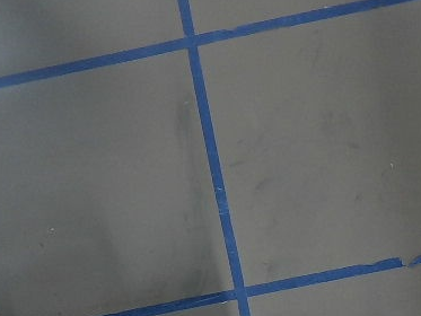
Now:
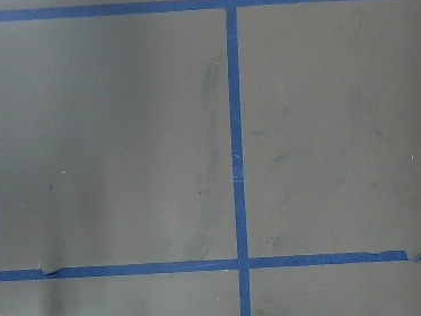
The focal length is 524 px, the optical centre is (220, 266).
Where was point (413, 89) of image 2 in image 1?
[382, 99]
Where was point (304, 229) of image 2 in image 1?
[295, 251]
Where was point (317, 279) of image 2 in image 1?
[316, 298]
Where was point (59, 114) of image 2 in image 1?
[40, 174]
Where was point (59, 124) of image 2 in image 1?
[41, 183]
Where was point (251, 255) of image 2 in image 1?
[247, 284]
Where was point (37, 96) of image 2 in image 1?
[17, 159]
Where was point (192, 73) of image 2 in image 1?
[164, 116]
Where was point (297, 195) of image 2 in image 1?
[283, 219]
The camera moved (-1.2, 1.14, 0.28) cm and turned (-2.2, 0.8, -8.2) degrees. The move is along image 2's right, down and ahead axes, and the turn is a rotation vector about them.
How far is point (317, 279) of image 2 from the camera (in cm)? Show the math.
Same point in image 1: (316, 298)
Lens distortion: small
With the camera's turn undone = (316, 298) rotated by (2.2, -0.8, 8.2) degrees = (304, 291)
Shift in x = 304 − 317 = -13 px
Pixels from centre = 304 − 220 = 84 px
Depth = (focal length × move right − pixels from centre × move ahead) / shift = (524 × (-1.2) − 84 × 0.28) / (-13) = (-628.8 − 23.52) / (-13) = -652.32 / (-13) = 50.2 cm
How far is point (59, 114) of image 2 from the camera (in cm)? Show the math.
Same point in image 1: (40, 174)
Lens distortion: small
With the camera's turn undone = (40, 174) rotated by (2.2, -0.8, 8.2) degrees = (47, 127)
Shift in y = 127 − 114 = 13 px
Pixels from centre = 127 − 266 = -139 px
Depth = (focal length × move down − pixels from centre × move ahead) / shift = (524 × 1.14 − (-139) × 0.28) / 13 = (597.36 − (-38.92)) / 13 = 636.28 / 13 = 48.9 cm
